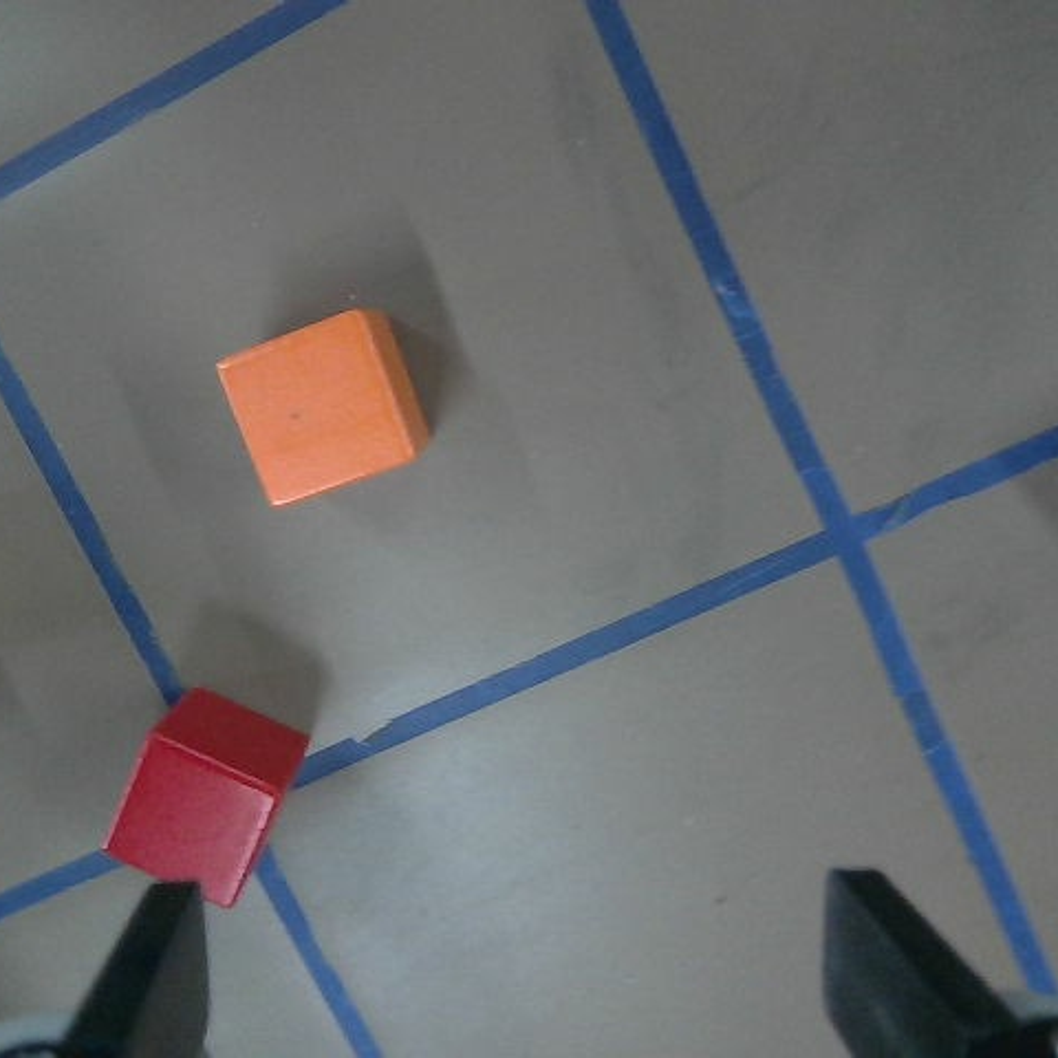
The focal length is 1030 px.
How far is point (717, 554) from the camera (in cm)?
35.8
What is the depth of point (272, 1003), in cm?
40.8
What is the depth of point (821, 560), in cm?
35.5
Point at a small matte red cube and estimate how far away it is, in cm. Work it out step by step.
Position in the image: (214, 772)
Endpoints: (138, 765), (271, 824)
Apparent span = √((271 - 138)² + (824 - 765)²) = 145 px
Actual span ≈ 4.8 cm
Depth = focal length × actual span / apparent span = 1030 × 4.8 / 145 = 34.1 cm
